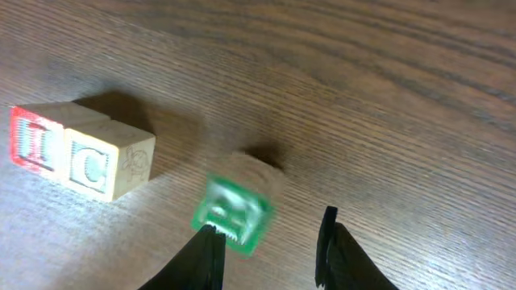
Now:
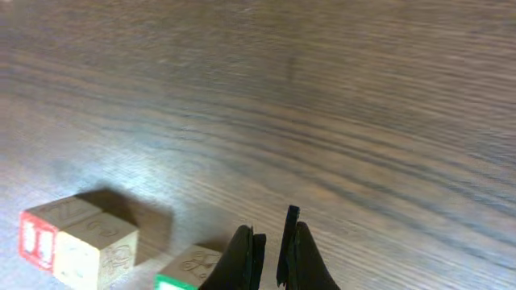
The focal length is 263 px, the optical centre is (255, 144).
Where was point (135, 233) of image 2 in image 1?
[153, 140]
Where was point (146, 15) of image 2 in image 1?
out of view
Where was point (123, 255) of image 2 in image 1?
[140, 163]
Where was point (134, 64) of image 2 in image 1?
out of view
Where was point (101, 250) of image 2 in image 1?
[120, 149]
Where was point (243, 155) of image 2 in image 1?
[292, 42]
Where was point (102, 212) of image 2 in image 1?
[111, 119]
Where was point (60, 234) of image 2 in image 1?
[67, 132]
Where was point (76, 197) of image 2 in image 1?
[76, 103]
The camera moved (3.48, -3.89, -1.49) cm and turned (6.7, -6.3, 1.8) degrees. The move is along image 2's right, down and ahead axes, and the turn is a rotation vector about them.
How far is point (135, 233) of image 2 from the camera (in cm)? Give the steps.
In image 1: (153, 140)
Lens distortion: small
With the camera's turn undone = (153, 140) rotated by (-6.7, 6.3, -1.8) degrees = (185, 173)
Disparity in y = 173 - 233 = -60 px
Pixels from centre = 173 - 144 = 29 px
Depth = (focal length * move down - pixels from centre * move ahead) / disparity = (263 * (-3.89) - 29 * (-1.49)) / (-60) = (-1023.07 - (-43.21)) / (-60) = -979.86 / (-60) = 16.3 cm
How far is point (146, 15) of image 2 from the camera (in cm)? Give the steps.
In image 1: out of view, so can't triangulate
Depth by eye: about 14.5 cm
